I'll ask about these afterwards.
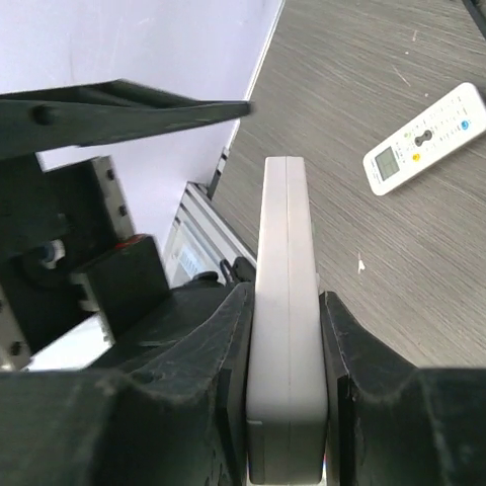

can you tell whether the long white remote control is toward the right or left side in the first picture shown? Right
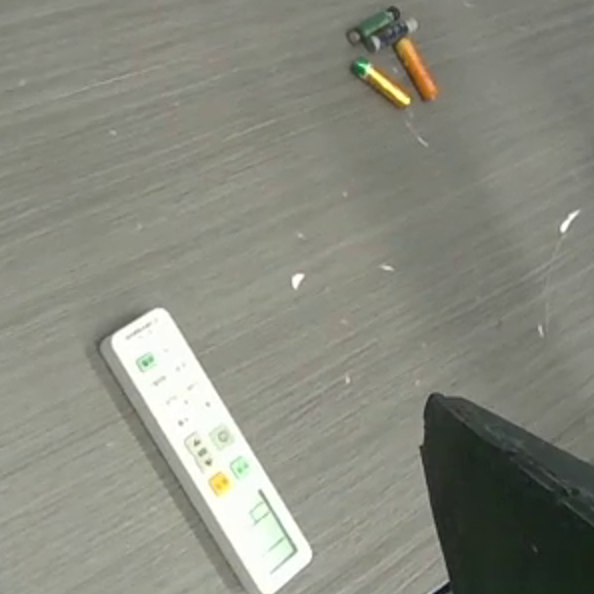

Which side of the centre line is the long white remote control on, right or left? Left
